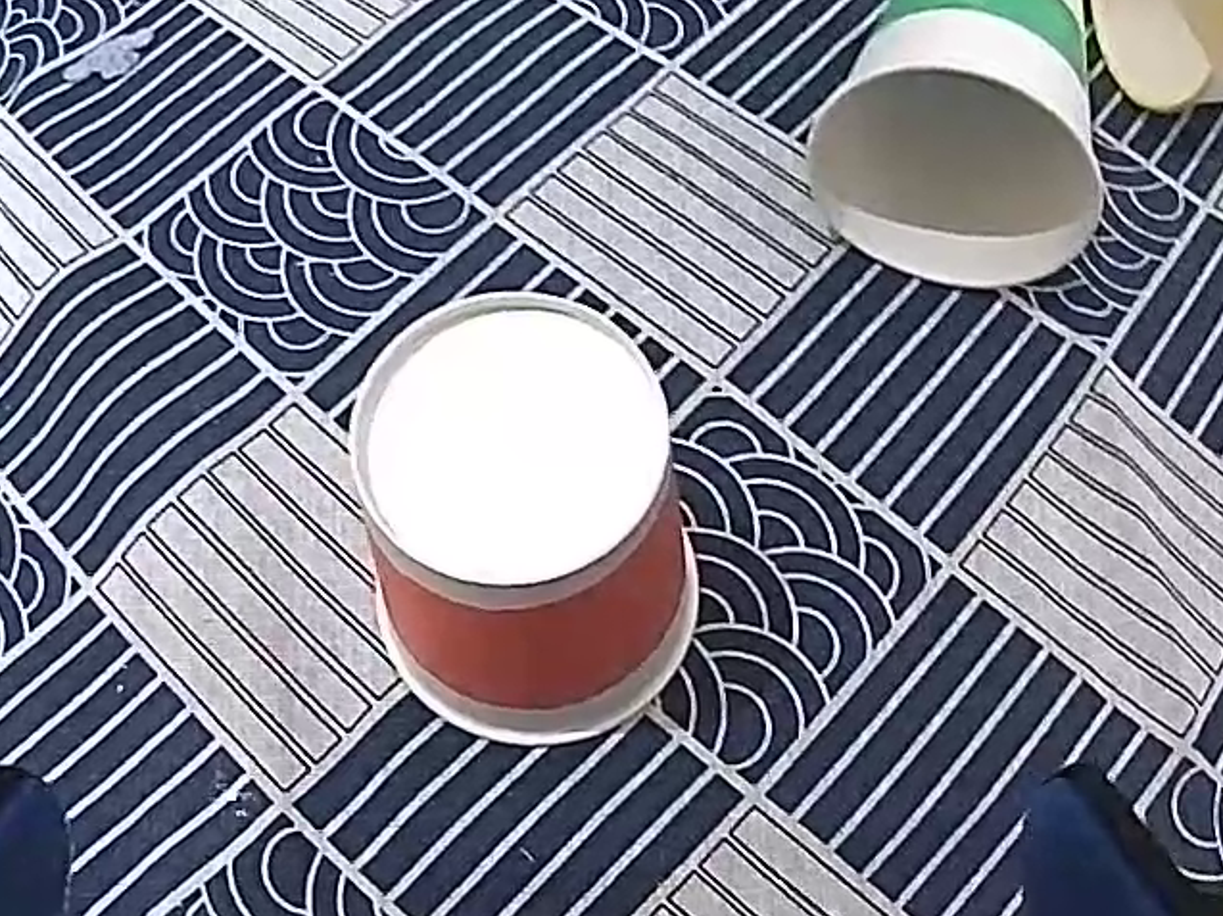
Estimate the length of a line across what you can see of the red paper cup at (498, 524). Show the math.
Actual size ≈ 5.2 cm
Endpoints: (366, 550), (673, 491)
Size in pixels = √((673 - 366)² + (550 - 491)²) = 313 px
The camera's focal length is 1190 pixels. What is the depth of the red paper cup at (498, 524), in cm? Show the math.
Depth = focal length · actual size / size in pixels = 1190 · 5.2 / 313 = 19.8 cm
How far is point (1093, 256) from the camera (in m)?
0.30
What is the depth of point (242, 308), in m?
0.31
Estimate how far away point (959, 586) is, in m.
0.27
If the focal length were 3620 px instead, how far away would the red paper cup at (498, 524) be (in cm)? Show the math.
Depth = focal length · actual size / size in pixels = 3620 · 5.2 / 313 = 60.1 cm
